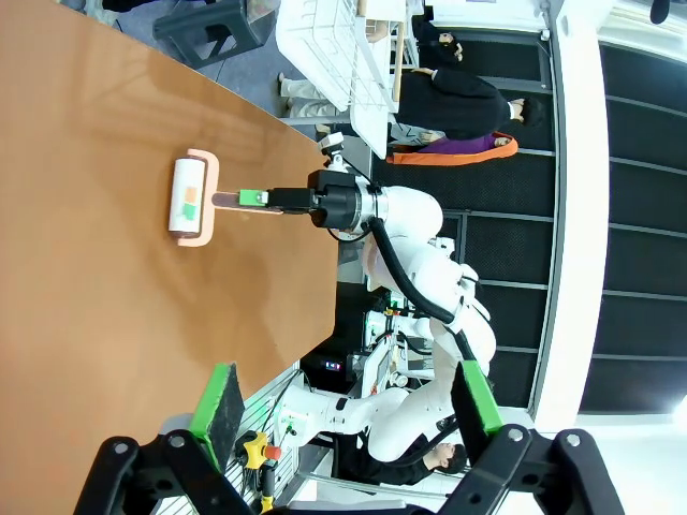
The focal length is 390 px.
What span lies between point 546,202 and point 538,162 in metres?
0.382

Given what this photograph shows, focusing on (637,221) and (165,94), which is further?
(637,221)

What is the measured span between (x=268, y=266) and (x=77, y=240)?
1.573 feet

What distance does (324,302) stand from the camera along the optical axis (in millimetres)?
1192

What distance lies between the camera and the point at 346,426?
111.3cm

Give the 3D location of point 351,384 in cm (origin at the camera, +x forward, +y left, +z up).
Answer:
(250.5, -5.5, -80.7)

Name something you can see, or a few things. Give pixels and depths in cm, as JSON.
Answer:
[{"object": "scraps", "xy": [189, 205], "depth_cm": 49.9}]

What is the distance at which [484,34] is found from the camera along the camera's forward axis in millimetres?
3307

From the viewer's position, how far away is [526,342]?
3.451 metres

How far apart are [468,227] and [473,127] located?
5.240 ft

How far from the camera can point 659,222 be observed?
9.345 feet

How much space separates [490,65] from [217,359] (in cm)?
384.5

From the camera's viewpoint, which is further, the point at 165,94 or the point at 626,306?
the point at 626,306

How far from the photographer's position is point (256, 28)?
4.384 ft

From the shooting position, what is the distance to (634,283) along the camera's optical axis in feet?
9.774

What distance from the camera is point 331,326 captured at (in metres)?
1.258

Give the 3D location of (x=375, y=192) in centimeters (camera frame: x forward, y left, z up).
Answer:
(60.1, -5.0, 11.1)

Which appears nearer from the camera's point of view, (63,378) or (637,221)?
(63,378)
